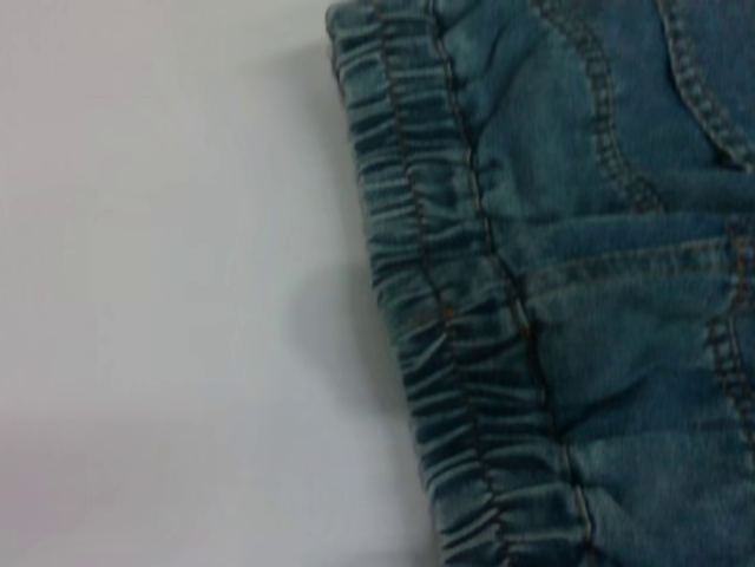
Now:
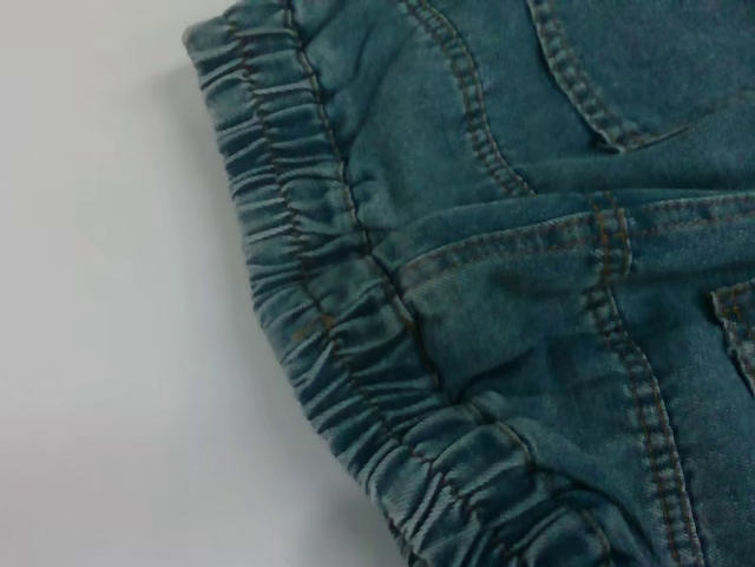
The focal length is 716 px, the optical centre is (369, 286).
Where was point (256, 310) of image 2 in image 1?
[374, 287]
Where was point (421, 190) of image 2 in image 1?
[547, 186]
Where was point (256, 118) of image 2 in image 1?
[389, 100]
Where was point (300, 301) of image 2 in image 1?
[420, 287]
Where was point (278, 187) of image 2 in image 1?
[404, 169]
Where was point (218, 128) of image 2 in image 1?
[351, 106]
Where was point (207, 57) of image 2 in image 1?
[349, 35]
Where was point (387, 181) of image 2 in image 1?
[514, 171]
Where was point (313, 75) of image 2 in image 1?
[447, 62]
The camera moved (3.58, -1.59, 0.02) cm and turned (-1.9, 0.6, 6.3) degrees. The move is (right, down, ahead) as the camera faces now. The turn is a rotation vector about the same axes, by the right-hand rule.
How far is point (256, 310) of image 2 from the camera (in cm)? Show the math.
Same point in image 1: (374, 287)
Lens distortion: small
Corrected for the turn = (374, 287) rotated by (1.9, -0.6, -6.3) degrees = (365, 263)
Parallax in x = 365 - 256 = 109 px
Pixels from centre = 365 - 369 = -4 px
Depth = (focal length * move right - pixels from centre * move ahead) / parallax = (716 * 3.58 - (-4) * 0.02) / 109 = (2563.28 - (-0.08)) / 109 = 2563.36 / 109 = 23.5 cm
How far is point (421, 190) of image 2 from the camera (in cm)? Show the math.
Same point in image 1: (547, 186)
Lens distortion: small
Corrected for the turn = (547, 186) rotated by (1.9, -0.6, -6.3) degrees = (527, 143)
Parallax in x = 527 - 421 = 106 px
Pixels from centre = 527 - 369 = 158 px
Depth = (focal length * move right - pixels from centre * move ahead) / parallax = (716 * 3.58 - 158 * 0.02) / 106 = (2563.28 - 3.16) / 106 = 2560.12 / 106 = 24.2 cm
